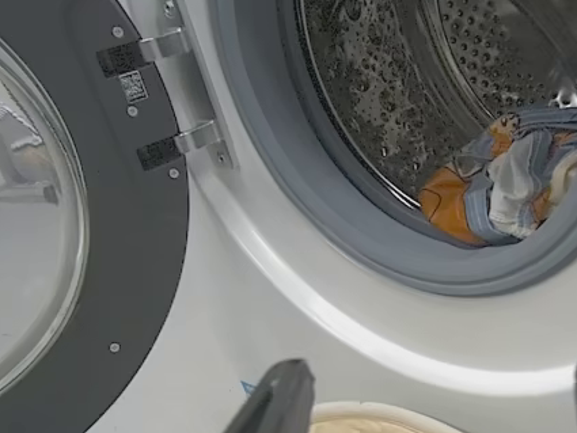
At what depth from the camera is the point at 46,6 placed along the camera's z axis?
0.52 meters

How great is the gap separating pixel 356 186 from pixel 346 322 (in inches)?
4.82

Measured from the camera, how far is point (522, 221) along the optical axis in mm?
500

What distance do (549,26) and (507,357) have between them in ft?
1.32

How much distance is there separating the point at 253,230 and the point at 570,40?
1.263 feet

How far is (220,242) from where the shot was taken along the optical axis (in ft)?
2.20

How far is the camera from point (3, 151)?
0.53m

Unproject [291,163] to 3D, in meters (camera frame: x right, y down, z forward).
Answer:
(0.003, -0.043, 0.572)

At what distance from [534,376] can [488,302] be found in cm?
6.7

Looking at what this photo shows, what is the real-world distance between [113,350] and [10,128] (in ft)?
0.63

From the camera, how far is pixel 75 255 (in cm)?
56.4

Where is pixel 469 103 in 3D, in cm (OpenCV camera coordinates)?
(22.2, -14.2, 82.8)

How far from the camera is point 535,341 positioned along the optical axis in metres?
0.47

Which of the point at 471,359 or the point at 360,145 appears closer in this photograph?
the point at 471,359

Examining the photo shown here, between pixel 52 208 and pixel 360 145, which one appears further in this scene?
pixel 360 145

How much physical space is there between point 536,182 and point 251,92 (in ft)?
0.77

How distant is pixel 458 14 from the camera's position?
0.79 meters

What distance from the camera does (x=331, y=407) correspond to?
0.59m

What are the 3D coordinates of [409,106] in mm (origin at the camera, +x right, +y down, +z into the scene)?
(144, -133, 815)

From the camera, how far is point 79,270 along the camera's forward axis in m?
0.57
